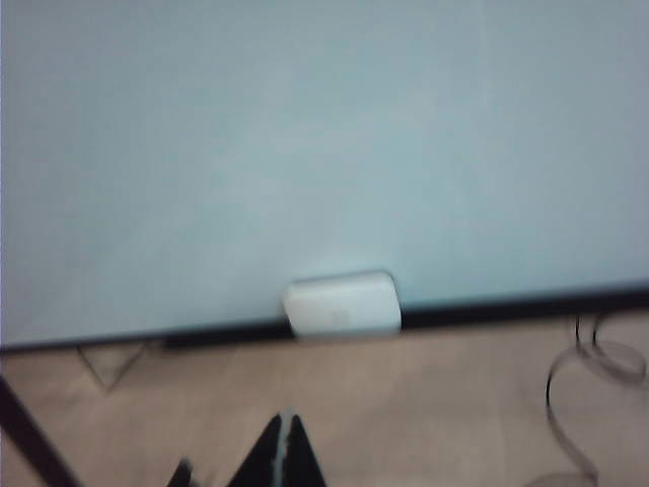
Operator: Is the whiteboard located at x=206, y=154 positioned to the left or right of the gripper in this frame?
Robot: Confirmed: left.
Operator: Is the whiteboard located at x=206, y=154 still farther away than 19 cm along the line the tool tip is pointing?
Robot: Yes
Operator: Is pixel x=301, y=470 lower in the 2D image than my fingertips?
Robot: Yes.
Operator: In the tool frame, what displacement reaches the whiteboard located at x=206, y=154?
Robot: It's 12.9 cm to the left, 9.3 cm down and 39.4 cm forward in the gripper's frame.
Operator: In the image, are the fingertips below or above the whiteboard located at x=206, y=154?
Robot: In the image, the fingertips are below the whiteboard located at x=206, y=154.
